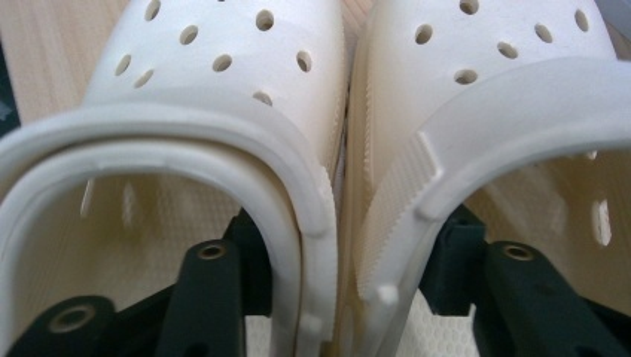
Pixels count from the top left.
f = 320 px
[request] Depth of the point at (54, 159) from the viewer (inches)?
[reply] 2.6 inches
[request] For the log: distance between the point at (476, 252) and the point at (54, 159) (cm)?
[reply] 9.3 centimetres
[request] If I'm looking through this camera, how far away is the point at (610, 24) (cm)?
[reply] 18.7 centimetres
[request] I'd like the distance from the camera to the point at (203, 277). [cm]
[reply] 6.2 centimetres
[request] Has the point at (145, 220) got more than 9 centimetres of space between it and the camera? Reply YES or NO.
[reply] YES
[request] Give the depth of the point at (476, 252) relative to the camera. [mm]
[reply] 73 millimetres
